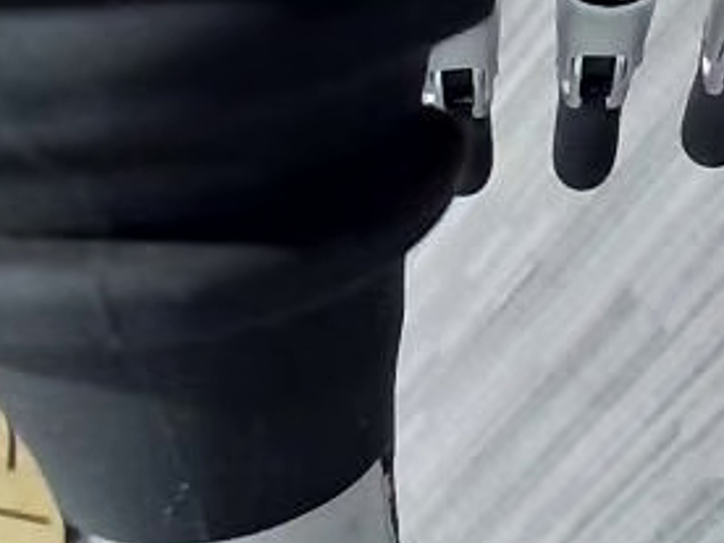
The spot at (657, 483) is at a depth of twenty-nine inches.
The depth of the spot at (539, 245) is forty-one inches.
Measured point to point, the spot at (599, 127) and the spot at (121, 77) are six inches apart.
In terms of distance to the camera, between the spot at (497, 200) and the spot at (394, 119) the larger belongs to the spot at (497, 200).
In camera coordinates, the spot at (121, 77) has a depth of two inches.
Seen from the camera, the spot at (599, 127) lies at a depth of seven inches.
